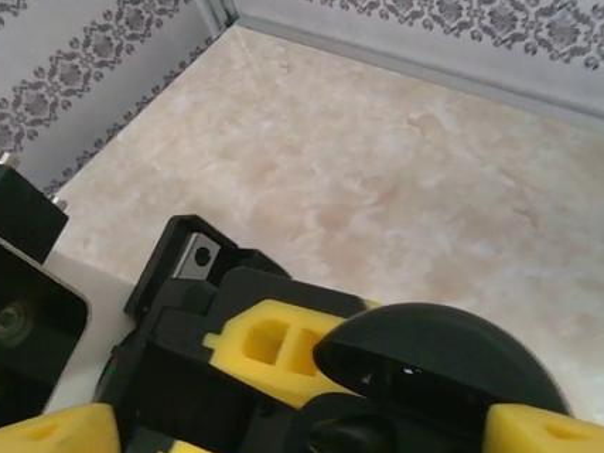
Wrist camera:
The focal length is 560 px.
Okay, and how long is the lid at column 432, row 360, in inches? approximately 1.5 in
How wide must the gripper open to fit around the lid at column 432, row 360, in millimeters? approximately 20 mm
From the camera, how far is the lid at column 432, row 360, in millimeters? approximately 92 mm
